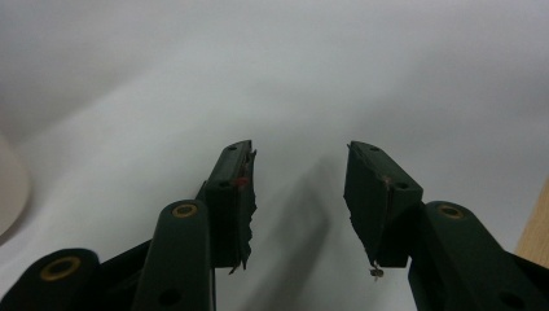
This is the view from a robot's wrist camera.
### So how far away from us is the spot at pixel (8, 108) in this picture (millimetres)? Answer in JSON.
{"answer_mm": 139}

### How far away does the spot at pixel (249, 80) sit from the point where this was shot (millimetres)? Answer in JSON.
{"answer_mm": 165}

### When you look at this photo, can you tell me which of the two, the spot at pixel (174, 68) or the spot at pixel (84, 144), is positioned farther away from the camera that took it? Answer in JSON.
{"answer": "spot at pixel (174, 68)"}

